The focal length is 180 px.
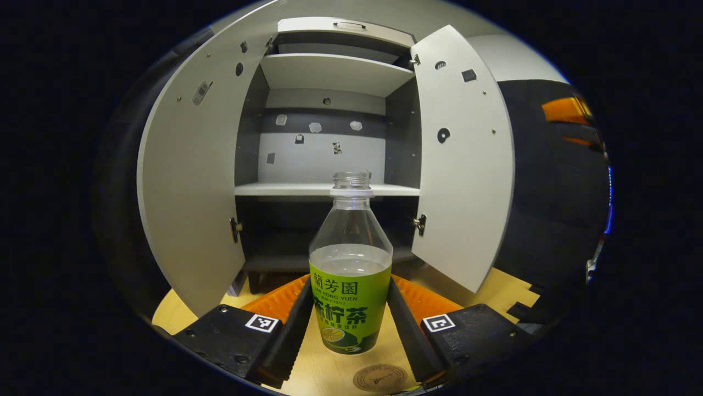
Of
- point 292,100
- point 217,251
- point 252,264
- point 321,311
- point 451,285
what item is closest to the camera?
point 321,311

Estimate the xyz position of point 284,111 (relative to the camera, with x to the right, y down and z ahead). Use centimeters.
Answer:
(-24.2, -37.0, 53.7)

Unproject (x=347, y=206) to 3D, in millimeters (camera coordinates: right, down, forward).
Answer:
(-2, 4, 114)

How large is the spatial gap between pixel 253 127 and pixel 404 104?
1.640ft

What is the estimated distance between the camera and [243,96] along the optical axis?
0.869 ft

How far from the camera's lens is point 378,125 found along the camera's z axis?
648 mm

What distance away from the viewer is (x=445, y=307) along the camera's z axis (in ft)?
0.257

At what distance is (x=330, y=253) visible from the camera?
0.103 m

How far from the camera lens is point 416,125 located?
446 mm

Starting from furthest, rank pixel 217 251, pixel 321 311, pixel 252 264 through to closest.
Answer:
pixel 252 264 > pixel 217 251 > pixel 321 311

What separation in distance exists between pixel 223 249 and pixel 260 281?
26.9 centimetres

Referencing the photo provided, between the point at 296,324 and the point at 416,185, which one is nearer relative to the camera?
the point at 296,324

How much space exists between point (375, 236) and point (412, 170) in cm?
43.4

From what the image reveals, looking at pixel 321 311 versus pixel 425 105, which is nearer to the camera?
pixel 321 311

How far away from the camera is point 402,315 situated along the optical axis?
0.081 metres

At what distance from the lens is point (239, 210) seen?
349 millimetres

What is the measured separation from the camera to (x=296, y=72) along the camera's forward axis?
411 millimetres

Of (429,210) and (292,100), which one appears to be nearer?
(429,210)

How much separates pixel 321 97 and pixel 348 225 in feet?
2.186

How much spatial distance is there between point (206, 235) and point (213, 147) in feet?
0.506

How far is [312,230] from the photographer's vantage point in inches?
23.46

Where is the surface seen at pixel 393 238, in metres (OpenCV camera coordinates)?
(0.138, 0.140, 0.540)

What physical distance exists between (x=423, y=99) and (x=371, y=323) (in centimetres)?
53.3
